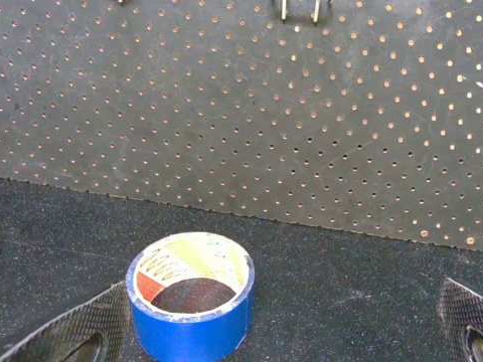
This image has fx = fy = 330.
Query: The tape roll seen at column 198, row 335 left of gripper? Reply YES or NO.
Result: YES.
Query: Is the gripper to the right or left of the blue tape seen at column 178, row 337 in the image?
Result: Right.
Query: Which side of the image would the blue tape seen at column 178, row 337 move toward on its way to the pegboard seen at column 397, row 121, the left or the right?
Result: Right.
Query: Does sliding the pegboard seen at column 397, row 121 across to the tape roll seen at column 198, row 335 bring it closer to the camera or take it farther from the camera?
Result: Closer.
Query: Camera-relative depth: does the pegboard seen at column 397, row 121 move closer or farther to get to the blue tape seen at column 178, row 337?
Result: Closer.
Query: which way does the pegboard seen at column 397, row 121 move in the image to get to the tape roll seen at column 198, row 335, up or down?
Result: Down.
